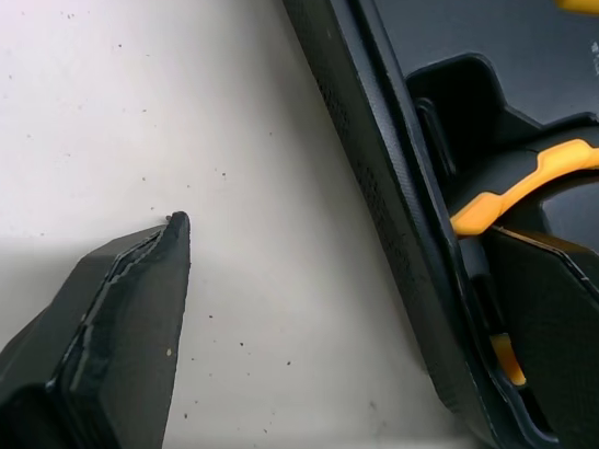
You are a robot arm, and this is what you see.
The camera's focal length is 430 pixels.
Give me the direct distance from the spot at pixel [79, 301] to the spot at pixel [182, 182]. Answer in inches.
Roughly 1.7 in
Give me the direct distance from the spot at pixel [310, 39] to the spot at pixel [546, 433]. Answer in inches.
Roughly 3.9 in
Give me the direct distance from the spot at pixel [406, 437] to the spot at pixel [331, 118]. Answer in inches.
Roughly 3.2 in
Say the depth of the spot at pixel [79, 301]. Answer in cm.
Roughly 6.3 cm
